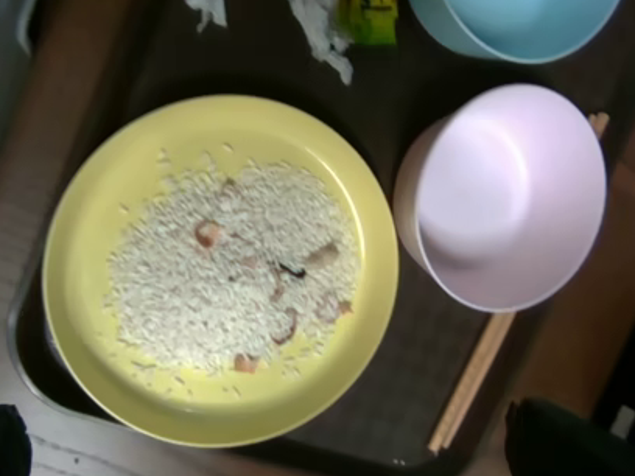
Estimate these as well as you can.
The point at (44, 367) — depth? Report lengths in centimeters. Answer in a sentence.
The point at (44, 367) appears at a camera distance of 24.8 centimetres.
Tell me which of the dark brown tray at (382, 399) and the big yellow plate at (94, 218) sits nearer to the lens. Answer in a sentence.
Between the big yellow plate at (94, 218) and the dark brown tray at (382, 399), the nearer to the camera turns out to be the big yellow plate.
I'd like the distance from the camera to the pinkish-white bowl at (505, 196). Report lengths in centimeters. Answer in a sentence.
The estimated depth of the pinkish-white bowl at (505, 196) from the camera is 33.0 centimetres.
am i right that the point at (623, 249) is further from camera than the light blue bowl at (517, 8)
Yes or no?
Yes.
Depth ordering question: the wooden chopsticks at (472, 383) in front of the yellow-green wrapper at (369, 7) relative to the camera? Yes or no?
No.
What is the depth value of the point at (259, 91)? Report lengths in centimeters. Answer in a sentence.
Looking through the camera, the point at (259, 91) is about 26.6 centimetres away.
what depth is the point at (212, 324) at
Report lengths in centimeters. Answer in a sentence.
The point at (212, 324) is at a depth of 27.1 centimetres.
